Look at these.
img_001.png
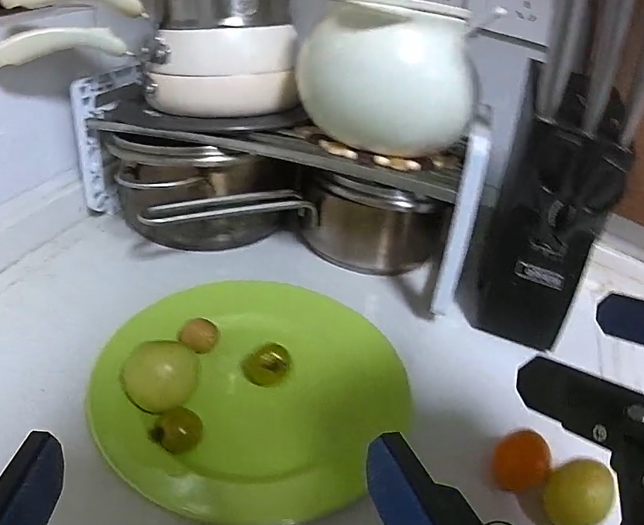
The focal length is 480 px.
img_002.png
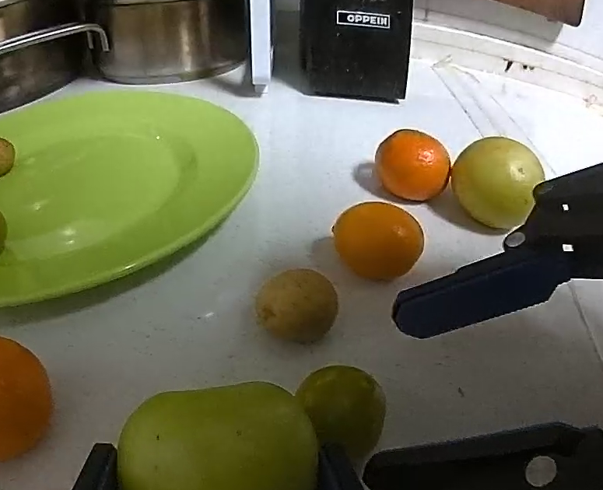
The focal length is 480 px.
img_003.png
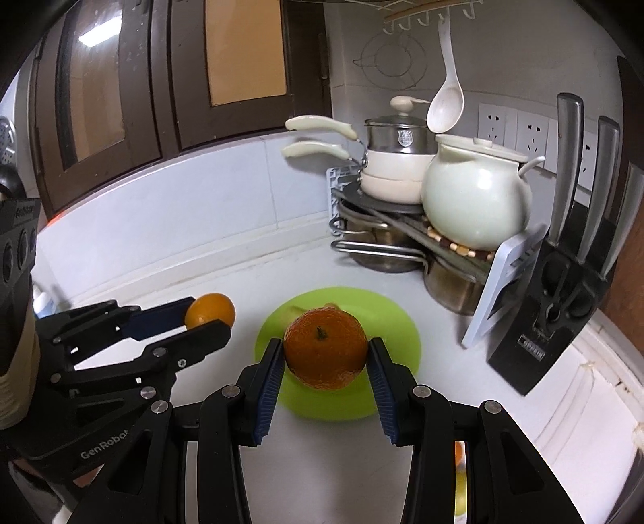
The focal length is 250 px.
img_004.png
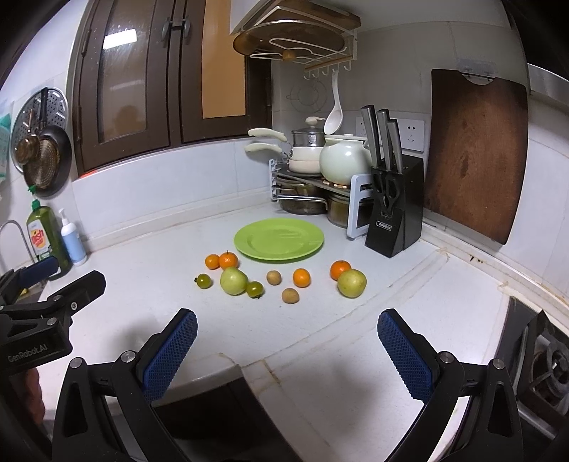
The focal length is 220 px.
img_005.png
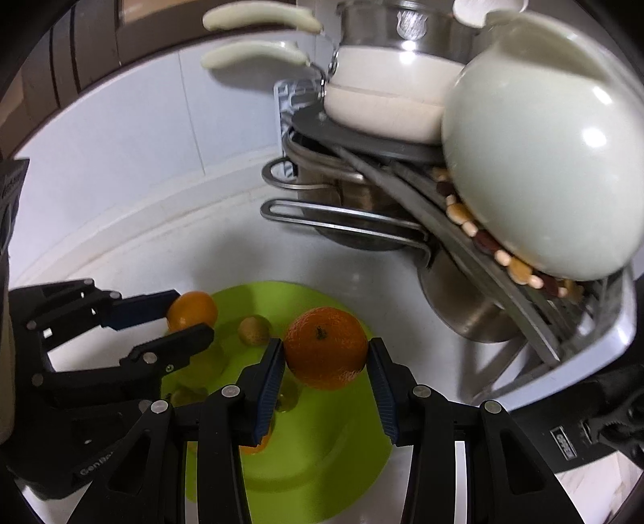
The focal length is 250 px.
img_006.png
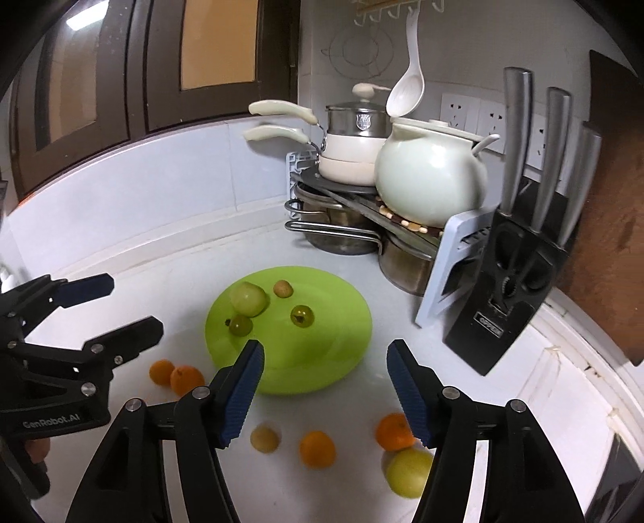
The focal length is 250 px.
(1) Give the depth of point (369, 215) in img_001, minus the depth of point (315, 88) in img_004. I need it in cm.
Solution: -18.6cm.
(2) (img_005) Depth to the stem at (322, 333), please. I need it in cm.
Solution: Approx. 10.1cm.
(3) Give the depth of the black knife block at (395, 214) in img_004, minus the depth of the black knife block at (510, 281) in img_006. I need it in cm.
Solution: 23.5cm.
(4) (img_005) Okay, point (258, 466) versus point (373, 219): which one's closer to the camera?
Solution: Point (258, 466).
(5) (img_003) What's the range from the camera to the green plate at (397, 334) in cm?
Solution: Approx. 32.5cm.
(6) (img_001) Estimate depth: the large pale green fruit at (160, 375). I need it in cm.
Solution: Approx. 27.3cm.
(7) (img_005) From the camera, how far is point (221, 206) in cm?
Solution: Approx. 34.1cm.
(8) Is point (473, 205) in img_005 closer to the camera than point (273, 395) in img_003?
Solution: No.
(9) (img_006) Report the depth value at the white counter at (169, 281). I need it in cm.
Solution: Approx. 38.9cm.
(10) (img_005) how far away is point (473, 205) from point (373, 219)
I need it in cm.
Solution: Approx. 11.5cm.
